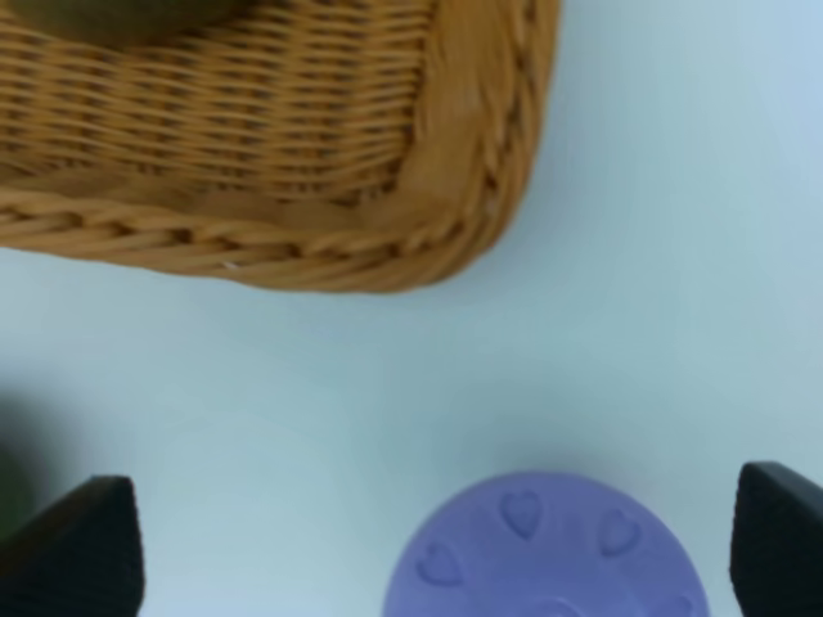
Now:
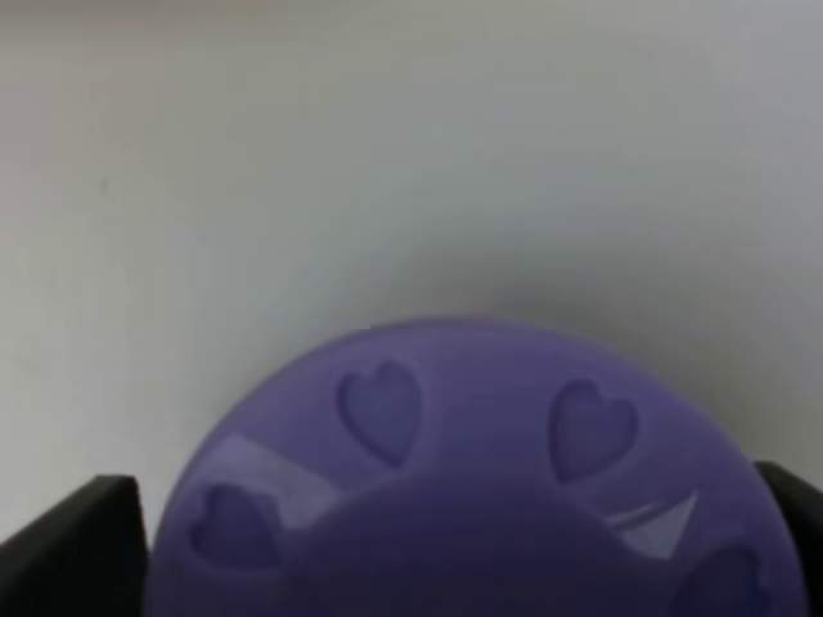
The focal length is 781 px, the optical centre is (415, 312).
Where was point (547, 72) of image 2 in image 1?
[577, 341]
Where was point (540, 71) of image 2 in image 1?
[574, 339]
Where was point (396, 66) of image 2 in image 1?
[493, 326]
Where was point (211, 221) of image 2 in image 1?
[373, 400]
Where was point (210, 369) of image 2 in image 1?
[358, 491]
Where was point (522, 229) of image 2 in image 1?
[557, 428]
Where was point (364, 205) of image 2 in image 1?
[465, 401]
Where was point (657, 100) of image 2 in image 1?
[638, 365]
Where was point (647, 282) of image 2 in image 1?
[627, 468]
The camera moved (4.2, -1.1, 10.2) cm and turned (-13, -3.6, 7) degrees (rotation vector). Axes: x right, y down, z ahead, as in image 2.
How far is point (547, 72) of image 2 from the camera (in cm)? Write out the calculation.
Match in image 1: (577, 341)
Lens distortion: small
Corrected for the turn = (577, 341) rotated by (13, 3.6, -7) degrees = (624, 137)
Disparity in x = 624 - 547 = 77 px
Pixels from centre = 624 - 415 = 209 px
Depth = (focal length * move right - pixels from centre * move ahead) / disparity = (781 * 4.2 - 209 * 10.2) / 77 = (3280.2 - 2131.8) / 77 = 1148.4 / 77 = 14.9 cm
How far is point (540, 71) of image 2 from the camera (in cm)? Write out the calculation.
Match in image 1: (574, 339)
Lens distortion: small
Corrected for the turn = (574, 339) rotated by (13, 3.6, -7) degrees = (621, 136)
Disparity in x = 621 - 540 = 81 px
Pixels from centre = 621 - 415 = 206 px
Depth = (focal length * move right - pixels from centre * move ahead) / disparity = (781 * 4.2 - 206 * 10.2) / 81 = (3280.2 - 2101.2) / 81 = 1179 / 81 = 14.6 cm
